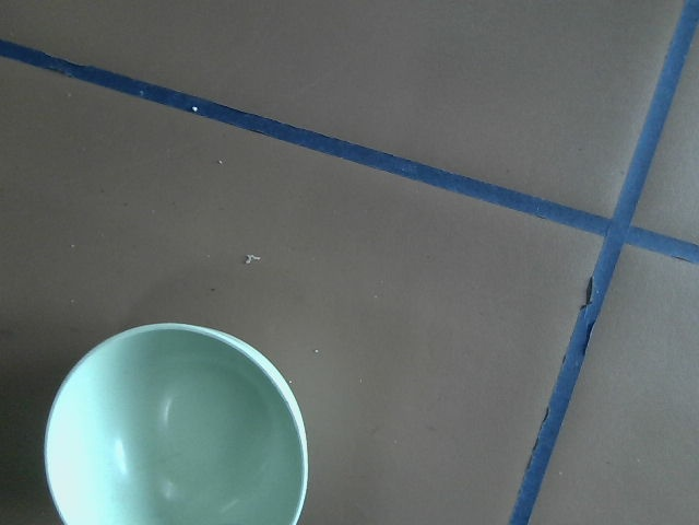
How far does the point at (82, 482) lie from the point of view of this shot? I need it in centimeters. 26.7 centimeters
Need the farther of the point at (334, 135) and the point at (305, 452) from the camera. The point at (334, 135)
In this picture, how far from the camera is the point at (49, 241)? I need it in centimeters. 31.1 centimeters
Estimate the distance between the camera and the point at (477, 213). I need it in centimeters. 28.3 centimeters
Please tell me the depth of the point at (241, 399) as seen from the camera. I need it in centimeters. 29.0 centimeters
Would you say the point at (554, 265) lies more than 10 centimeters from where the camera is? Yep
